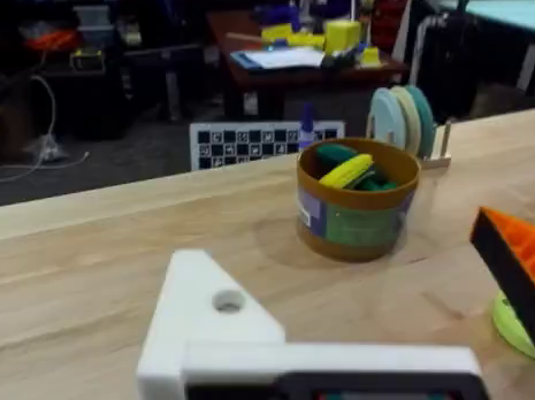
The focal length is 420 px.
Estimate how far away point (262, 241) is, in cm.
51.4
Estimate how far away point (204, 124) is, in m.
1.763
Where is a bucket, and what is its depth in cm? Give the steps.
Location: (350, 221)
Opposite edges: (299, 192), (408, 206)
Apparent size = sqrt((408 - 299)**2 + (206 - 192)**2) = 110 px
Physical size ~ 11.9 cm
Depth = focal length * physical size / apparent size = 420 * 11.9 / 110 = 45.4 cm
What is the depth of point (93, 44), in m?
3.620
